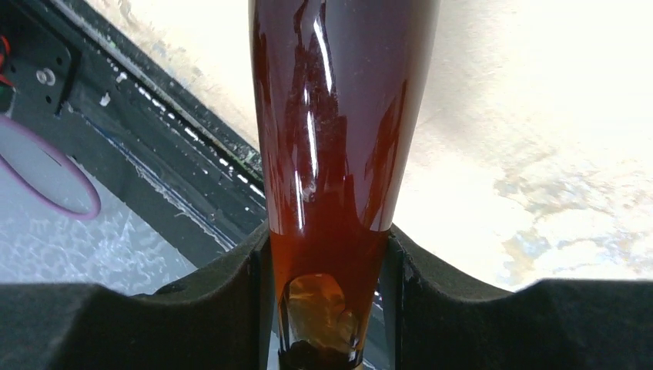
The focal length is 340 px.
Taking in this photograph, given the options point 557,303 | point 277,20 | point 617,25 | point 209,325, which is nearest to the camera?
point 557,303

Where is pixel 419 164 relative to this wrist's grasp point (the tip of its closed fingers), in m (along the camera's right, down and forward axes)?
(0.062, -0.033, 0.083)

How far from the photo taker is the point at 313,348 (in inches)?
5.20

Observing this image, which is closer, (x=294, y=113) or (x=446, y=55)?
(x=294, y=113)

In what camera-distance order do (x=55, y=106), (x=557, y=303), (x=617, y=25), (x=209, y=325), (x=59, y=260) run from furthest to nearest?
(x=59, y=260)
(x=55, y=106)
(x=617, y=25)
(x=209, y=325)
(x=557, y=303)

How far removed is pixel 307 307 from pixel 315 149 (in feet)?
0.201

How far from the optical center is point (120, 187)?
31.2 cm

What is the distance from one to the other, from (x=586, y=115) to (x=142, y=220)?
36.2cm

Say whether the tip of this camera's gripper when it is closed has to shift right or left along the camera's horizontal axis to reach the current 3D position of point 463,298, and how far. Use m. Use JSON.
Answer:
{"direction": "right", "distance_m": 0.024}

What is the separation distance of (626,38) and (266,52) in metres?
0.199

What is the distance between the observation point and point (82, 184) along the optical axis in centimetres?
32.5

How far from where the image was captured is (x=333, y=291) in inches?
4.86

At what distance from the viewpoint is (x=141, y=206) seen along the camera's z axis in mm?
313

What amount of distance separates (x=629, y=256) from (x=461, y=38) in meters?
0.177

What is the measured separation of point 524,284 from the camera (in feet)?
0.790

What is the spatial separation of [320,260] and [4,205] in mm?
448

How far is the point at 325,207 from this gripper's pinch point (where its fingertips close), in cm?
4.2

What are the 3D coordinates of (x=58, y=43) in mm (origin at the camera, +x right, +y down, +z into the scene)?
(-225, -120, 271)

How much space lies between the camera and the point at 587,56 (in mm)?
184

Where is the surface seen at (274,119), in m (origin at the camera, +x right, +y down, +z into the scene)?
(-0.017, -0.021, 0.100)

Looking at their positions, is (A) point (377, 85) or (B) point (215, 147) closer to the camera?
(A) point (377, 85)

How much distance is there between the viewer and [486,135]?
0.213m

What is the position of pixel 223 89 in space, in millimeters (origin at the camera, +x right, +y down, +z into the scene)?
(-84, -78, 255)

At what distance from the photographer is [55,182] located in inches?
13.26

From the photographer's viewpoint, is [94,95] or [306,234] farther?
[94,95]

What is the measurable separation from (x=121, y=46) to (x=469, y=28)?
10.37 inches

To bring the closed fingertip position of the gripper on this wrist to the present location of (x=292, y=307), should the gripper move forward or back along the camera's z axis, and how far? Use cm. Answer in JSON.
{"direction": "back", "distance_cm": 2.3}
